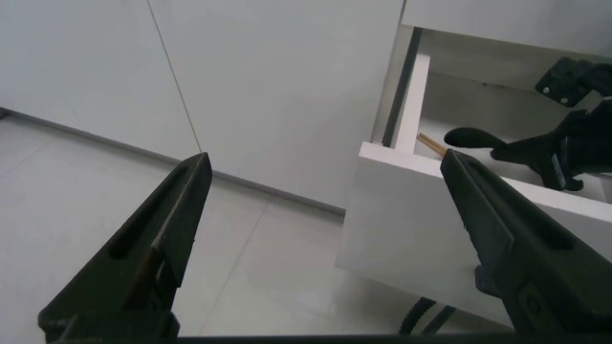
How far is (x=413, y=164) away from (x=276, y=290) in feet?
1.729

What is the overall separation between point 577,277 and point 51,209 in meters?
1.018

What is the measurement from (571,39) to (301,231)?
59.0cm

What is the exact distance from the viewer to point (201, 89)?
58.0 cm

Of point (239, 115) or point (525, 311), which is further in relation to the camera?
point (239, 115)

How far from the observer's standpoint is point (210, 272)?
70.0cm

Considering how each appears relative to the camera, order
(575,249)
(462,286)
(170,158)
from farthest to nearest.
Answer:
(170,158) > (462,286) > (575,249)

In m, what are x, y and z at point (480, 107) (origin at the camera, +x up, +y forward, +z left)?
(0.120, 0.543, -0.314)

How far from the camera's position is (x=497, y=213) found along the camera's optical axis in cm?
9.1

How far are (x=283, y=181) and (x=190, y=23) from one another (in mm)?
354

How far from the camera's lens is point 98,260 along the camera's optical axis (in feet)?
0.246

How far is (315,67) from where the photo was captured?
0.470 meters

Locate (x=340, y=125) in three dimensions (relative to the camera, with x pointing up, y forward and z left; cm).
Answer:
(8.5, 53.2, -6.5)

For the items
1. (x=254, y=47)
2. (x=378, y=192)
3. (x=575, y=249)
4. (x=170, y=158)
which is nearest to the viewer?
(x=575, y=249)

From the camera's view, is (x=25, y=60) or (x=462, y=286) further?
(x=25, y=60)

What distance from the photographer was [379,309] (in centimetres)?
64.6

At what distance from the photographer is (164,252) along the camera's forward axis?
8.3 centimetres

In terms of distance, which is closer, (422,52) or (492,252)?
(492,252)

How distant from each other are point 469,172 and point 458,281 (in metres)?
0.285

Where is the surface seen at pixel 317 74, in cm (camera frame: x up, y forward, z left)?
(15.5, 47.6, -2.3)

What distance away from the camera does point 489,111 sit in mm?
537

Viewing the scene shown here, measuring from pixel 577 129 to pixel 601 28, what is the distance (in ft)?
0.375

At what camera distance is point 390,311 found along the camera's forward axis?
642mm
